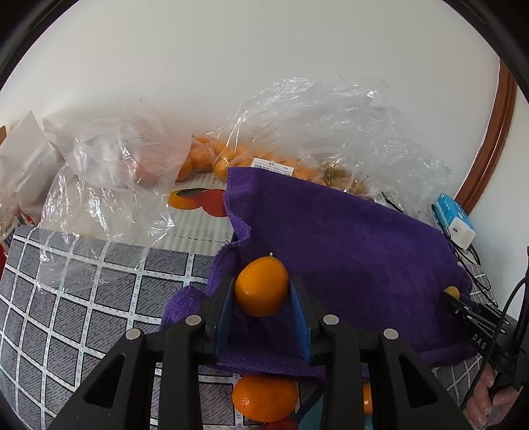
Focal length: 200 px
Suppose the purple towel at (379, 269) gets nudged to the right in the picture; would it end up more centred? Format: JSON
Answer:
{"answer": "no"}
Which side of the frame, left or right, holds the purple towel at (379, 269)? Format: JSON
Answer:
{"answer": "right"}
